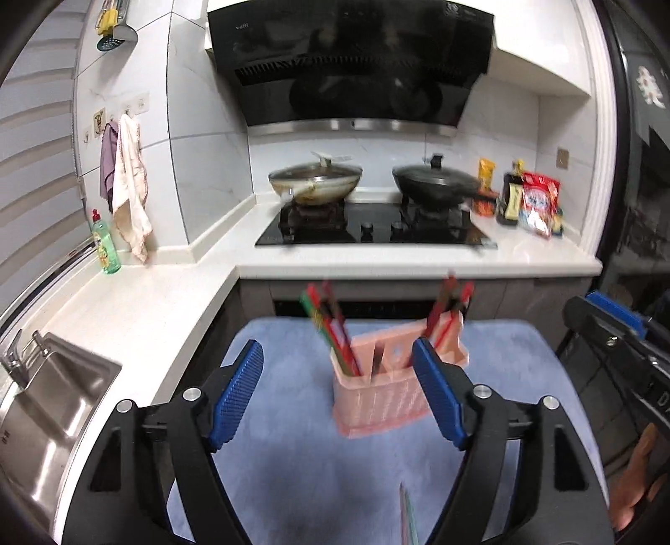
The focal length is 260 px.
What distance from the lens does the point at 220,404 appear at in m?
0.070

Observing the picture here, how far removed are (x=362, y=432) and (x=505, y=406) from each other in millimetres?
321

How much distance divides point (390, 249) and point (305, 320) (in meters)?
0.319

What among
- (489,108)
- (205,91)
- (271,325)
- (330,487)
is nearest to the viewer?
(330,487)

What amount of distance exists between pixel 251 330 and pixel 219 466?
11.79 inches

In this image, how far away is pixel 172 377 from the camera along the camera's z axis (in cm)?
34.6

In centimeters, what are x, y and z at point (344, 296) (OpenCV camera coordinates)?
(2.2, 6.6, 69.6)

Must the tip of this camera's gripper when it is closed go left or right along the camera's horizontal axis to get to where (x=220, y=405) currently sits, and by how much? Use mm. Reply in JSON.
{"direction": "left", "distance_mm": 37}

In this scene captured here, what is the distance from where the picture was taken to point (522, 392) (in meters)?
0.340

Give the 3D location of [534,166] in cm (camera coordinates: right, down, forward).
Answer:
(105.1, -55.6, 97.2)

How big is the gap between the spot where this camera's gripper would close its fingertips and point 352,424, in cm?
24.8

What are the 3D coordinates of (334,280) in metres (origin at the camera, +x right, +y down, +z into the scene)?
(-0.003, 0.021, 0.668)

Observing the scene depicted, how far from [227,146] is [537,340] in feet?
3.692

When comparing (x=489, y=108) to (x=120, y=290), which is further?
(x=489, y=108)

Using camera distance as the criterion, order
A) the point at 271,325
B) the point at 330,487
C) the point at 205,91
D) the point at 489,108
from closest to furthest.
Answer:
the point at 330,487 → the point at 271,325 → the point at 205,91 → the point at 489,108

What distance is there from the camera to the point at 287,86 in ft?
2.474

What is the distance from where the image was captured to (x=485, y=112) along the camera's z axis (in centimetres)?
87.7

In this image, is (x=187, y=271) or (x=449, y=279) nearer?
(x=449, y=279)

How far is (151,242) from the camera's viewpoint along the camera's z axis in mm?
626

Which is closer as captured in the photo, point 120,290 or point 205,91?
point 120,290

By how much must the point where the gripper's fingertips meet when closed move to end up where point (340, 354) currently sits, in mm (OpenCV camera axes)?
(6, 59, 153)

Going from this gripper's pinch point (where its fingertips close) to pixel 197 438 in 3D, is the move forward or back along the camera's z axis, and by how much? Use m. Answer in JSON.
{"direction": "back", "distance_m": 0.078}

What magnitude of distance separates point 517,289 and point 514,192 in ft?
1.317

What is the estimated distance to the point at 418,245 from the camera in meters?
0.721

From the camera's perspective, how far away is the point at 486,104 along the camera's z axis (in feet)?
2.808

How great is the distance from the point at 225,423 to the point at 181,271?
68.0 cm

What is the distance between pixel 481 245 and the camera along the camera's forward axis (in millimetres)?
712
